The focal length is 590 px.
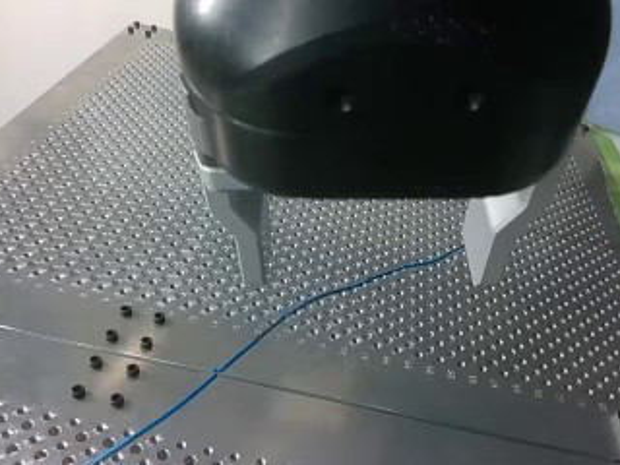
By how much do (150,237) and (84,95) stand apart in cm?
32.1

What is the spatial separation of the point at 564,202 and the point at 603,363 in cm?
29.8

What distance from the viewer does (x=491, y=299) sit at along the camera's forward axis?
61.8 centimetres

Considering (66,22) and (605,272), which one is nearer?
(605,272)

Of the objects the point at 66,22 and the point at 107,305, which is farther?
the point at 66,22

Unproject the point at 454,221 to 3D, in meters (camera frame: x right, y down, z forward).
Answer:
(0.179, -0.013, 0.724)

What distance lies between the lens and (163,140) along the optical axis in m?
0.769

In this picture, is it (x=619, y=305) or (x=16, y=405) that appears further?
(x=619, y=305)

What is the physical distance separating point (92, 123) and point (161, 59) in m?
0.239

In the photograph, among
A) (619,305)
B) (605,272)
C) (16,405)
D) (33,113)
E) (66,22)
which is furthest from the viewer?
(66,22)

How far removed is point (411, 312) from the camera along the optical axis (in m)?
0.582

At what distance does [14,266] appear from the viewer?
550 mm

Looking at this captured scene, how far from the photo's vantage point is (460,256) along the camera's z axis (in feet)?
2.188

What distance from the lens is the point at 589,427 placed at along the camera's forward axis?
19.74 inches

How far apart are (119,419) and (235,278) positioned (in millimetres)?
184

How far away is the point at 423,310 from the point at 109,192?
0.365 metres

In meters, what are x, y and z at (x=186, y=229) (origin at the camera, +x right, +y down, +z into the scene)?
(-0.131, -0.003, 0.632)

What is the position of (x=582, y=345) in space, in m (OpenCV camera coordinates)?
(0.272, 0.114, 0.582)

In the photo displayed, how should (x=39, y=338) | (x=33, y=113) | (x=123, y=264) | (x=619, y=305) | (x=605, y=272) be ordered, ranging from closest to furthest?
1. (x=39, y=338)
2. (x=123, y=264)
3. (x=619, y=305)
4. (x=605, y=272)
5. (x=33, y=113)

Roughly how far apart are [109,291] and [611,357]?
0.488 m

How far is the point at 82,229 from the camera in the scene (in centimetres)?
60.6

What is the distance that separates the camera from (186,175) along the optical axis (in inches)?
28.07

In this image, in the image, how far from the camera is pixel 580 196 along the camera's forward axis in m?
0.824
